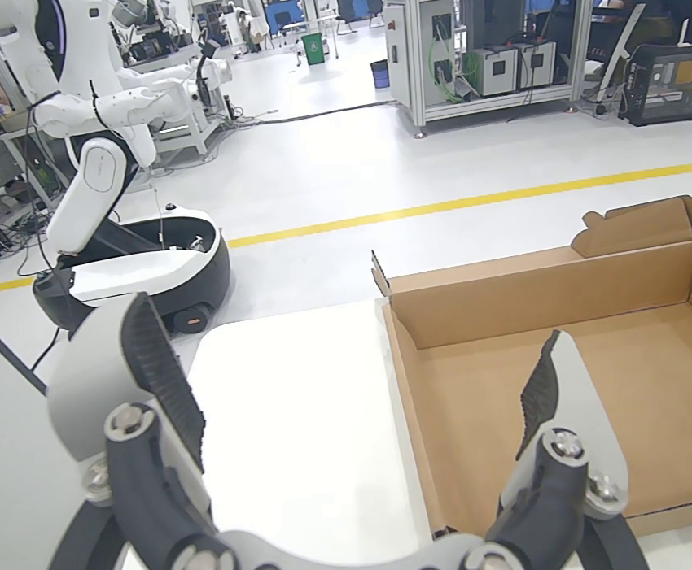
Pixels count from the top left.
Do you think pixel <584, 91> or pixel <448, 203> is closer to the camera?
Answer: pixel <448, 203>
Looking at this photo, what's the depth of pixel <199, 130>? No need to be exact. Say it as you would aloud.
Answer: three hundred forty-one centimetres
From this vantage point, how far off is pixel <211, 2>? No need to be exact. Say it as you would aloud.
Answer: five hundred forty-five centimetres
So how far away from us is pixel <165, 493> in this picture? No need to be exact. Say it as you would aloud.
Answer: seven centimetres
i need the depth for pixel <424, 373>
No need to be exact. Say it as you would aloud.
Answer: thirty-seven centimetres
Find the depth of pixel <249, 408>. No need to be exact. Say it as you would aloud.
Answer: thirty-nine centimetres
